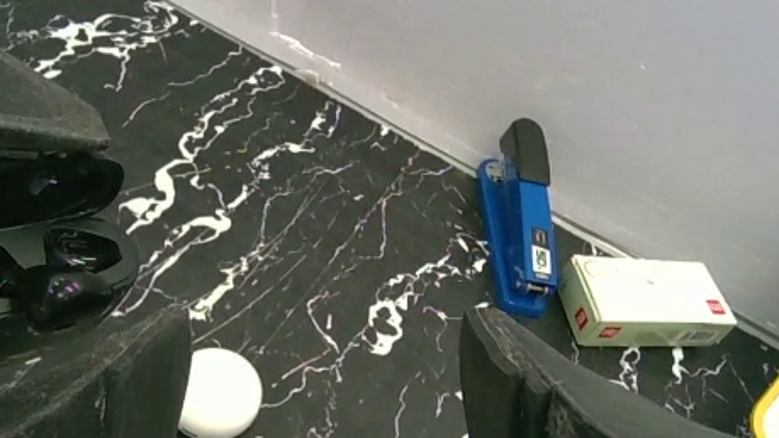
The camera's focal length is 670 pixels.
Q: Which vertical rule-of-thirds line is the white round puck farther from: right or left? Format: JSON
A: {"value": "right"}
Q: Which of the small dark earbud located at (56,297) or the white round puck could a straight wire from the camera reach using the shorter length? Format: JSON
A: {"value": "the small dark earbud"}
Q: Would telling the robot to swing its gripper leftward in the camera frame send it away from it or toward it, with respect to the white round puck? Format: JSON
A: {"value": "toward it"}
Q: Does the small dark earbud located at (56,297) lie within pixel columns width / 2 to width? Format: JSON
A: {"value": "no"}
Q: If the gripper needs to retreat from the small dark earbud located at (56,297), does it go left or right from the camera's viewpoint? Format: JSON
A: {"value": "right"}
